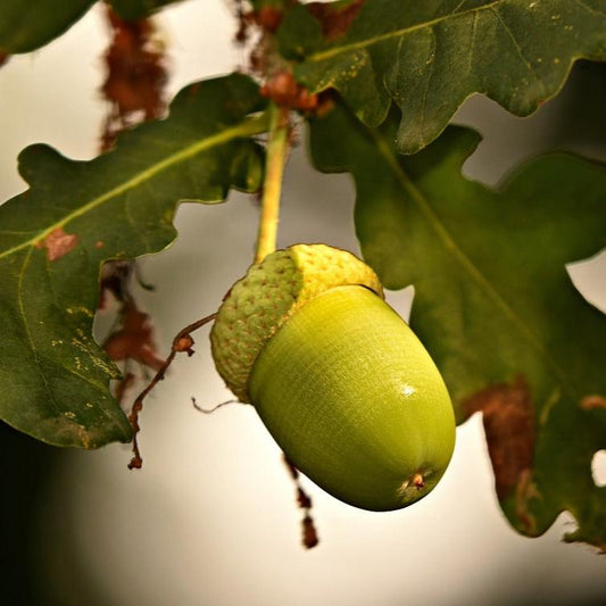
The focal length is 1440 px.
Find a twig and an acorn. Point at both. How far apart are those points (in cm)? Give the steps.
Twig: pixel (273, 181), depth: about 15.2 cm
Acorn: pixel (335, 376), depth: about 13.1 cm
Gap across the image: about 2.1 cm
Depth gap = 15.2 - 13.1 = 2.1 cm
Distance = sqrt(gap across the image^2 + depth gap^2) = sqrt(2.1^2 + 2.1^2) = 3.0 cm
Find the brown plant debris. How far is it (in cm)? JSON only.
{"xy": [138, 404], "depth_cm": 14.4}
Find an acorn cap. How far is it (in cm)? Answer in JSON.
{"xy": [276, 304], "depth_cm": 14.0}
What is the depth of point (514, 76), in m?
0.131
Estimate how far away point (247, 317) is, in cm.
14.0
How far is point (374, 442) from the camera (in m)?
0.128
